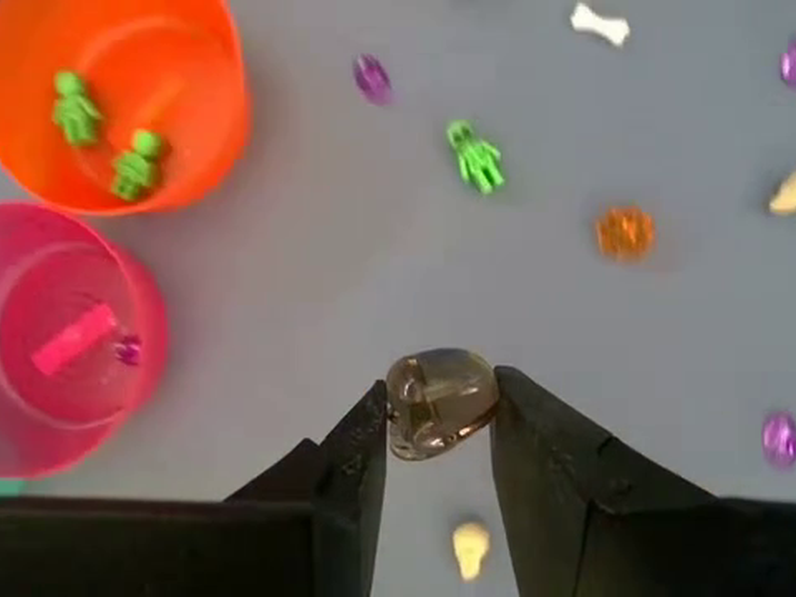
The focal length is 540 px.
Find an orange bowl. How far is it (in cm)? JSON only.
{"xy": [116, 100], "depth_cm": 26.6}
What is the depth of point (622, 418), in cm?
24.4
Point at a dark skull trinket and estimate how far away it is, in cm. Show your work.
Position in the image: (438, 400)
Endpoints: (441, 348), (444, 451)
Size in pixels = sqrt((444 - 441)^2 + (451 - 348)^2) = 103 px
Actual size ≈ 1.9 cm
Distance = focal length * actual size / size in pixels = 540 * 1.9 / 103 = 10.0 cm
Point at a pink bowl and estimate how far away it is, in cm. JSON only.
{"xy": [15, 339], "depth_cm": 26.8}
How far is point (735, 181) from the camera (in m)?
0.241
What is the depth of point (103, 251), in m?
0.262
